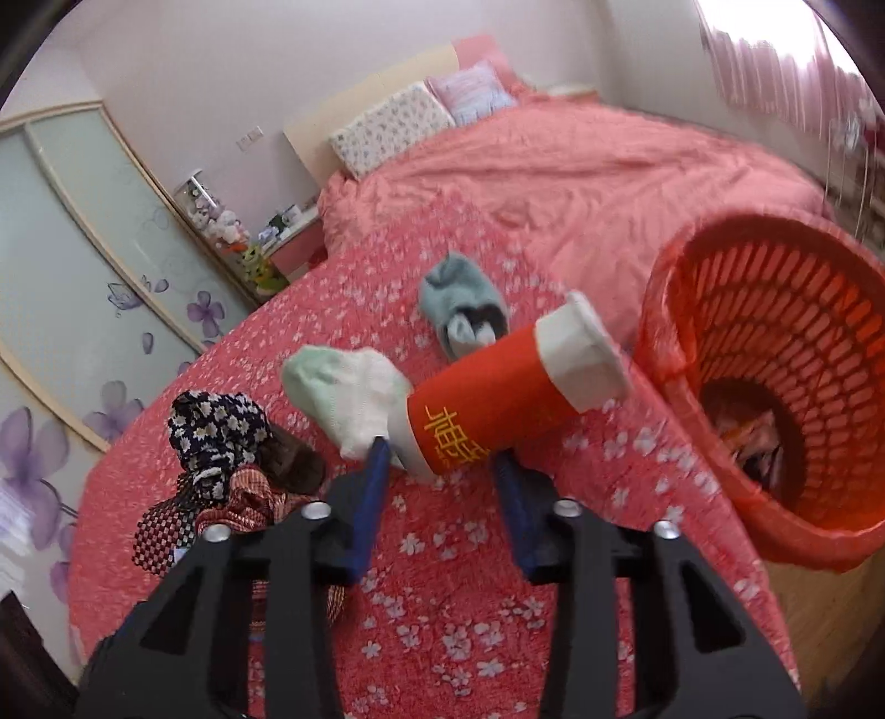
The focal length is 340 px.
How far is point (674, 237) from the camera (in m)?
0.190
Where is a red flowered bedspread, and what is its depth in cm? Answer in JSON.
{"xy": [443, 630], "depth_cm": 10.6}
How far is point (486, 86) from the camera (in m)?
1.532
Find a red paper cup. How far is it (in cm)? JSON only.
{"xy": [560, 368], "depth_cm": 9.8}
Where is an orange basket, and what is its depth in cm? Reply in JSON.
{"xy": [723, 298], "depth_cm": 23.1}
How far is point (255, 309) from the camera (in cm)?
213.0
